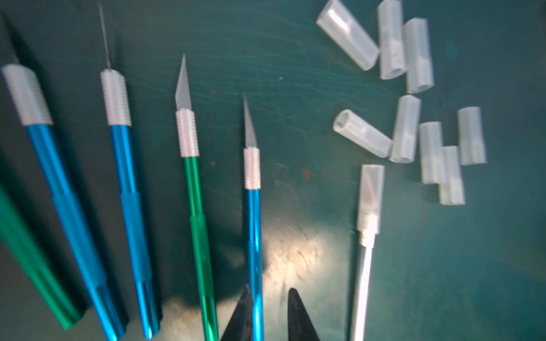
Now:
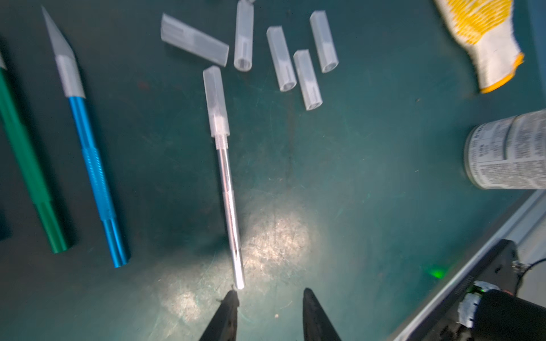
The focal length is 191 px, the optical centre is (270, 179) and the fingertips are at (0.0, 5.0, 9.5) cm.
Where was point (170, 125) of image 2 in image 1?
[321, 215]
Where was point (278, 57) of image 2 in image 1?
[432, 153]
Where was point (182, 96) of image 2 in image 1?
[338, 187]
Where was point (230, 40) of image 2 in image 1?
[389, 132]
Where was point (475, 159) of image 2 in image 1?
out of view
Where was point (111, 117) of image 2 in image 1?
[274, 206]
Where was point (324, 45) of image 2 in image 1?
[473, 142]
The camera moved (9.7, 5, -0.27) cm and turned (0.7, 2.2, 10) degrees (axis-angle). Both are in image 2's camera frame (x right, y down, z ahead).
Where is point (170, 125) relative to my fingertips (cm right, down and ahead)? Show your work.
In image 1: (321, 215)
Lens distortion: small
Corrected for the turn = (321, 215) rotated by (-0.7, -2.2, -10) degrees = (319, 208)
Shift in x = 319 - 170 = 149 px
Pixels from centre = 319 - 270 = 49 px
Depth = (focal length × move right - pixels from centre × move ahead) / shift = (191 × 9.7 - 49 × (-0.27)) / 149 = (1852.7 - (-13.23)) / 149 = 1865.93 / 149 = 12.5 cm
Right of the camera ≈ -6.5 cm
Down from the camera ≈ -3.3 cm
Offset = (right, down, depth) - fingertips = (-6.5, -3.3, 12.5) - (0.0, 5.0, 9.5) = (-6.5, -8.3, 3.0) cm
Between the fingers? no
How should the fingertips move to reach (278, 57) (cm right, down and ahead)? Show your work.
In image 1: (432, 153)
Lens distortion: small
Corrected for the turn = (432, 153) rotated by (-0.7, -2.2, -10) degrees = (413, 130)
Shift in x = 413 - 278 = 135 px
Pixels from centre = 413 - 270 = 143 px
Depth = (focal length × move right - pixels from centre × move ahead) / shift = (191 × 9.7 - 143 × (-0.27)) / 135 = (1852.7 - (-38.61)) / 135 = 1891.31 / 135 = 14.0 cm
Right of the camera ≈ 0.6 cm
Down from the camera ≈ -8.4 cm
Offset = (right, down, depth) - fingertips = (0.6, -8.4, 14.0) - (0.0, 5.0, 9.5) = (0.6, -13.4, 4.5) cm
Between the fingers? no
